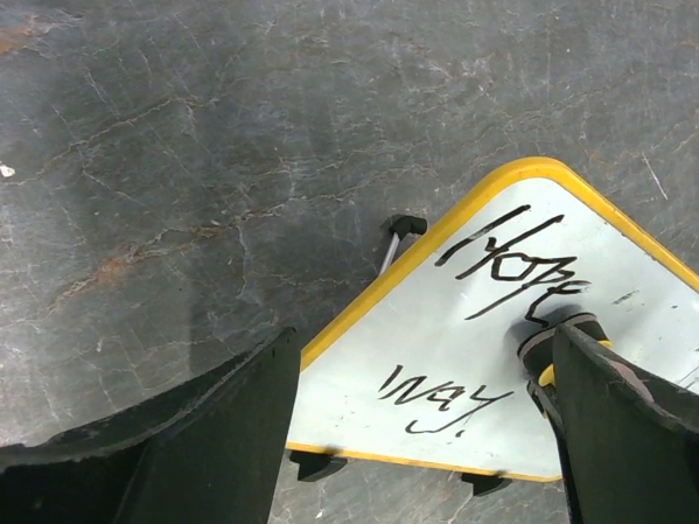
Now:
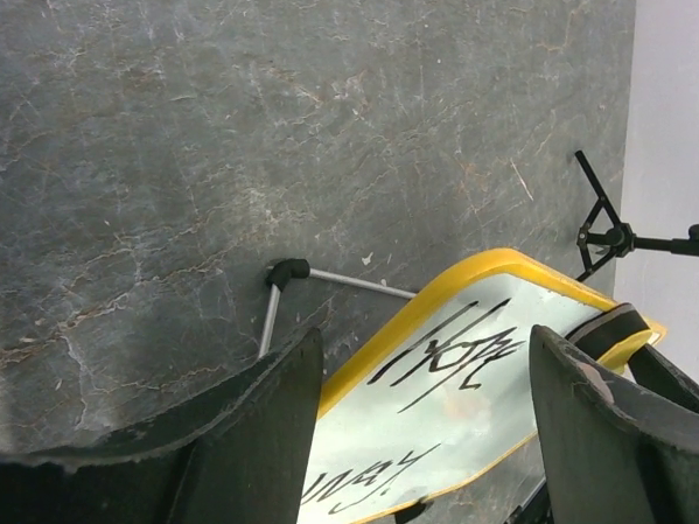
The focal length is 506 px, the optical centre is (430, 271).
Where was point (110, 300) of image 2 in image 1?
[270, 207]
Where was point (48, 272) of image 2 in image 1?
[234, 177]
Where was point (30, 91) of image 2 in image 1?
[240, 49]
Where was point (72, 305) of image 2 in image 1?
[246, 204]
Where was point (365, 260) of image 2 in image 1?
hidden
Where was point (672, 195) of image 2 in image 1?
out of view
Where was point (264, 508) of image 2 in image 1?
on the gripper
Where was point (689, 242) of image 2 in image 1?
out of view
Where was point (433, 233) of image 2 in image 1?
hidden
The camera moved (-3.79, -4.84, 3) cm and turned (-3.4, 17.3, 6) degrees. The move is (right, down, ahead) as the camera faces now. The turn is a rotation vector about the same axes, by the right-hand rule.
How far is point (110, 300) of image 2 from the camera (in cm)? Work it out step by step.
Same point in image 1: (270, 207)
Lens distortion: small
With the camera's turn undone = (270, 207) rotated by (3.4, -17.3, -6) degrees = (66, 192)
Parallax in y = 192 - 300 = -108 px
Pixels from centre = 192 - 271 = -79 px
Depth = (focal length * move down - pixels from centre * move ahead) / parallax = (506 * (-4.84) - (-79) * 3) / (-108) = (-2449.04 - (-237)) / (-108) = -2212.04 / (-108) = 20.5 cm
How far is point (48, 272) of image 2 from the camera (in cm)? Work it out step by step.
Same point in image 1: (234, 177)
Lens distortion: small
With the camera's turn undone = (234, 177) rotated by (3.4, -17.3, -6) degrees = (10, 158)
Parallax in y = 158 - 272 = -114 px
Pixels from centre = 158 - 271 = -113 px
Depth = (focal length * move down - pixels from centre * move ahead) / parallax = (506 * (-4.84) - (-113) * 3) / (-114) = (-2449.04 - (-339)) / (-114) = -2110.04 / (-114) = 18.5 cm
